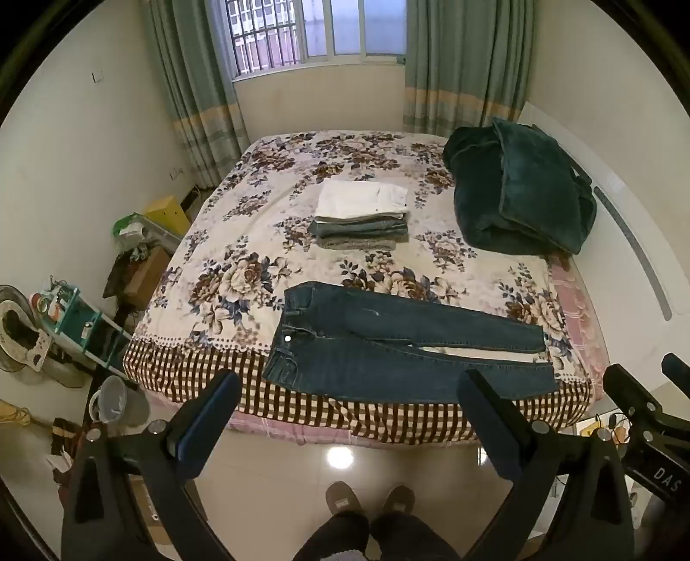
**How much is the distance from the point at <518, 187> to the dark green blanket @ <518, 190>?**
about 1.2 cm

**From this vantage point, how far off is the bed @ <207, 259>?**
about 94.7 cm

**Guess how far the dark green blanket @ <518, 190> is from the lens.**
about 72.8 cm

